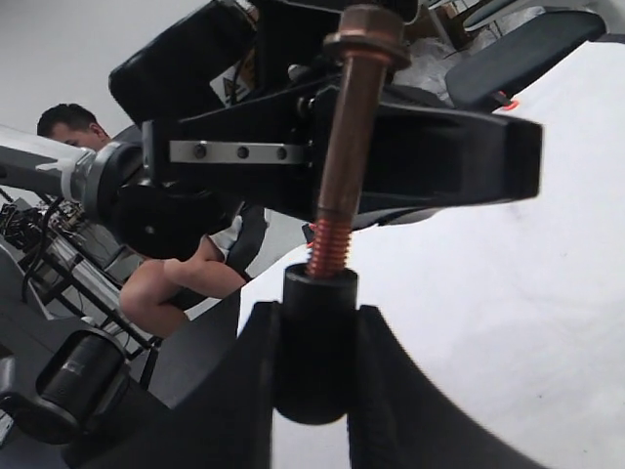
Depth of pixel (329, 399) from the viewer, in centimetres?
Maybe 11.0 centimetres.
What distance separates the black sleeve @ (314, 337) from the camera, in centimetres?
Maybe 10.8 centimetres.
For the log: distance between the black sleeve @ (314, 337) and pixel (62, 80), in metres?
About 3.242 metres apart.
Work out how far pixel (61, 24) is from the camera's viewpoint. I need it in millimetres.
I'd say 2756 millimetres.
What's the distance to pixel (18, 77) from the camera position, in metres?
Roughly 2.847 metres.
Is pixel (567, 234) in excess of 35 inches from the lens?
No.
